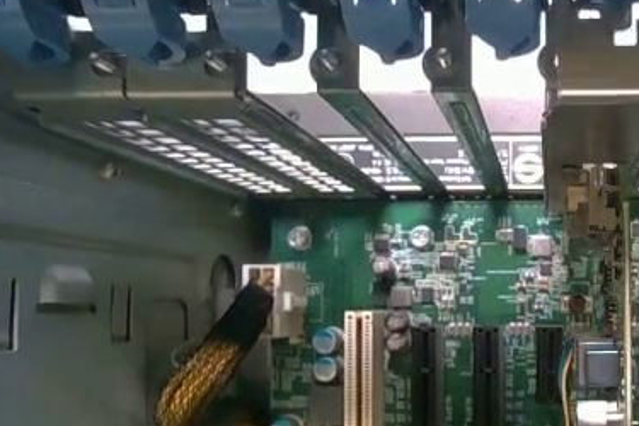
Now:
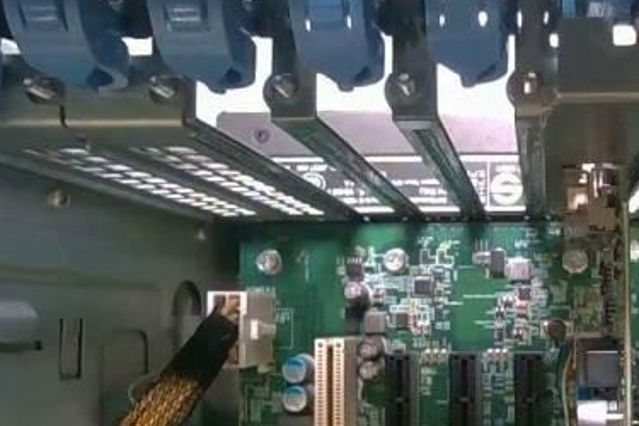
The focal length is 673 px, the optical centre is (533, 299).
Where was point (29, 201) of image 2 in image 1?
[84, 173]
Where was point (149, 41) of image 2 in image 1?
[203, 18]
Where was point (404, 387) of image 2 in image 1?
[430, 359]
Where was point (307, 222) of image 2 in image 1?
[336, 200]
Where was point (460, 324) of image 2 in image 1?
[484, 299]
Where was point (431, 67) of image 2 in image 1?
[468, 41]
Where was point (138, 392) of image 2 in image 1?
[182, 356]
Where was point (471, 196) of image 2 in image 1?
[496, 173]
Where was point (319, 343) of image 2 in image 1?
[349, 315]
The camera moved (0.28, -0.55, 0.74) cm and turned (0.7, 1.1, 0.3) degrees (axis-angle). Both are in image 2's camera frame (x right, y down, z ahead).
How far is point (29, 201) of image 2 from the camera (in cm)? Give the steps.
Match in image 1: (84, 173)
Lens distortion: too large to triangulate
Depth ≈ 14.0 cm
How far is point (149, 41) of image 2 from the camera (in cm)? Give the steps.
Match in image 1: (203, 18)
Lens distortion: small
Corrected for the turn = (203, 18) rotated by (-0.7, -1.1, -0.3) degrees = (187, 27)
Shift in x = 187 − 149 = 38 px
Pixels from centre = 187 − 533 = -346 px
Depth = (focal length × move right − pixels from centre × move ahead) / shift = (673 × 0.28 − (-346) × 0.74) / 38 = (188.44 − (-256.04)) / 38 = 444.48 / 38 = 11.7 cm
